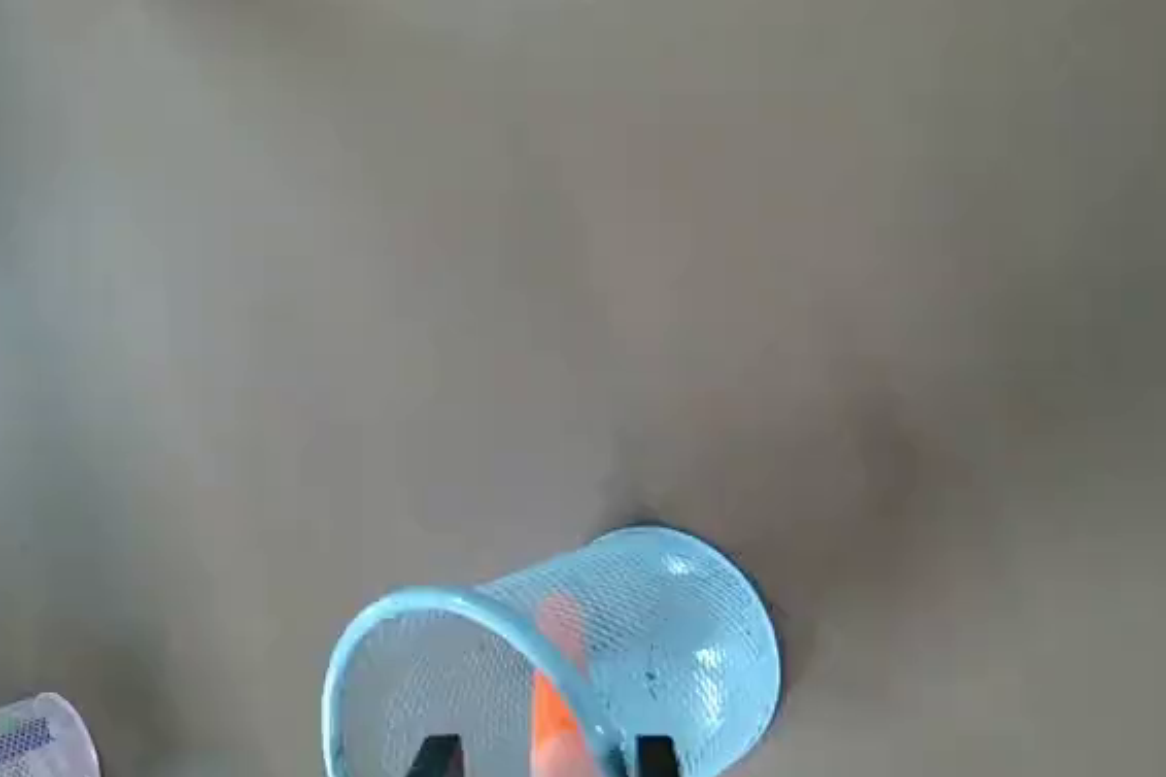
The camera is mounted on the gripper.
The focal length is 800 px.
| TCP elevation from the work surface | 10.3 cm |
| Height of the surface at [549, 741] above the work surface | 9.5 cm |
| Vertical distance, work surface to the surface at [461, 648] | 6.4 cm |
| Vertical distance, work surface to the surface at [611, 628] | 6.3 cm |
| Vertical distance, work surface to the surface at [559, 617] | 7.5 cm |
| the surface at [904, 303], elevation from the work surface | 0.0 cm |
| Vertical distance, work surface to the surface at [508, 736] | 5.6 cm |
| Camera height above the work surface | 22.4 cm |
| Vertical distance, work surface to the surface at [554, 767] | 9.8 cm |
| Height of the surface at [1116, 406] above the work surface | 0.0 cm |
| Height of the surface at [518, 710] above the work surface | 5.1 cm |
